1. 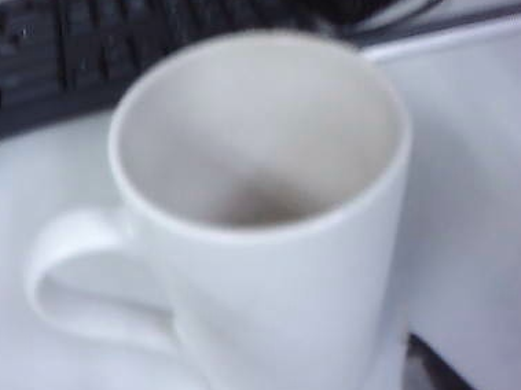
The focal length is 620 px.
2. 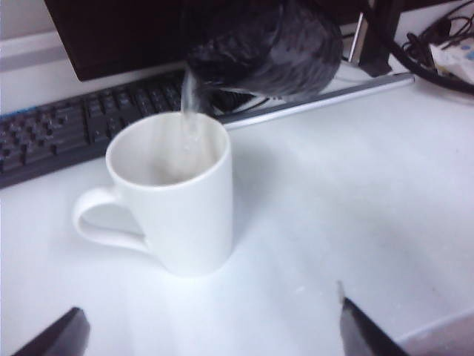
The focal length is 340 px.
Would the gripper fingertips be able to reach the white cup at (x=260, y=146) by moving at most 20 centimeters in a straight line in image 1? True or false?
True.

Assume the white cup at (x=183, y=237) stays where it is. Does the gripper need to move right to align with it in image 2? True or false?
False.

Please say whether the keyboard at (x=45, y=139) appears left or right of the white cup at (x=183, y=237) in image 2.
Left.

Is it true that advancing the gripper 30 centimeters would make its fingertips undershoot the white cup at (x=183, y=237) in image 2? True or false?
False.

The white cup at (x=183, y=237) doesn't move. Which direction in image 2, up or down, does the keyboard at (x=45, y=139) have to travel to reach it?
Down.

